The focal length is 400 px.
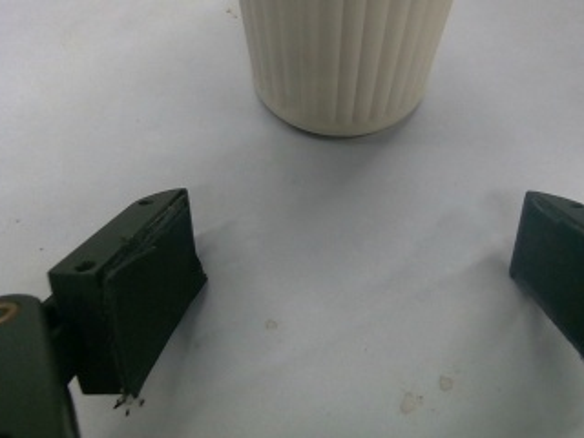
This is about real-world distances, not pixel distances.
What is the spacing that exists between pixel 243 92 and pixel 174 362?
0.083 meters

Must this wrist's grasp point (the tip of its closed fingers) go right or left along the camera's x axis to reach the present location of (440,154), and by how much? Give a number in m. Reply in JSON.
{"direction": "right", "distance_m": 0.024}

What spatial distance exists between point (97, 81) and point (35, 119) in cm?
2.2

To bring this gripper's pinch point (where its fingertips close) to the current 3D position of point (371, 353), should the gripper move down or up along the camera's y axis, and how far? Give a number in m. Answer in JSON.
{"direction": "down", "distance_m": 0.030}

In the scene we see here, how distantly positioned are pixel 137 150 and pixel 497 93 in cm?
11.4

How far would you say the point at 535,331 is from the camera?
0.091 metres

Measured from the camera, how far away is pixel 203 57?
0.137 meters

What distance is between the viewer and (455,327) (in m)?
0.093

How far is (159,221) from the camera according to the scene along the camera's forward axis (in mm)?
80

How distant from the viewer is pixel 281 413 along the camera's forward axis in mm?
88

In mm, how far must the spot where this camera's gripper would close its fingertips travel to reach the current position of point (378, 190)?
11

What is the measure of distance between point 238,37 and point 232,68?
1.5 cm

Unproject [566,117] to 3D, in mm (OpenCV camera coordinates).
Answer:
(88, -32, 118)

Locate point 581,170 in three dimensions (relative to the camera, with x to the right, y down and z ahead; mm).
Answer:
(86, -14, 110)

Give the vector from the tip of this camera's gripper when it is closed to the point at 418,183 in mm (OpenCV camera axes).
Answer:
(16, -12, 1)

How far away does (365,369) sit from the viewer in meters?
0.090

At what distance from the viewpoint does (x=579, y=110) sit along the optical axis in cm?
11.9

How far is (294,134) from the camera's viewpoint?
121 millimetres

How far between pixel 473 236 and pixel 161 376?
85 mm

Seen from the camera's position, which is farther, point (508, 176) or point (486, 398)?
point (508, 176)

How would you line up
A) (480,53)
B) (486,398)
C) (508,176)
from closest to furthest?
(486,398)
(508,176)
(480,53)

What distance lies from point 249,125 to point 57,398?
91 millimetres

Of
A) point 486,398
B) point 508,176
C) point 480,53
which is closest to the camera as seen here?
point 486,398

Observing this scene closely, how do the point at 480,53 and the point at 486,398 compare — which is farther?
the point at 480,53

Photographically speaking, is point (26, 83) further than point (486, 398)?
Yes

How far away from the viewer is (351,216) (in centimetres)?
10.8

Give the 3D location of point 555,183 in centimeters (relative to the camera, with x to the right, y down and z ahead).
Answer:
(7.7, -1.0, 10.8)
